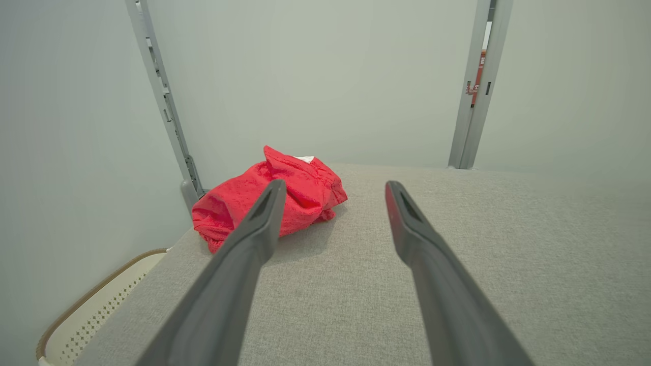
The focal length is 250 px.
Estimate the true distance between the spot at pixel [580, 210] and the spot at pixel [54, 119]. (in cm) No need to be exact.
Roughly 91 cm.

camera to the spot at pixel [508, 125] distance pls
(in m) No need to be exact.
About 0.71 m from the camera.

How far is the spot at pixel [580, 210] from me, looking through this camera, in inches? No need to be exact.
Depth: 14 in.

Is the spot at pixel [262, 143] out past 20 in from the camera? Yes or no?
Yes.

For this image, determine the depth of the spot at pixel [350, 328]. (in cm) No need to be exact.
I'd estimate 23 cm.

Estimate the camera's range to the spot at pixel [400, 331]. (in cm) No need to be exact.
It's roughly 23 cm from the lens.

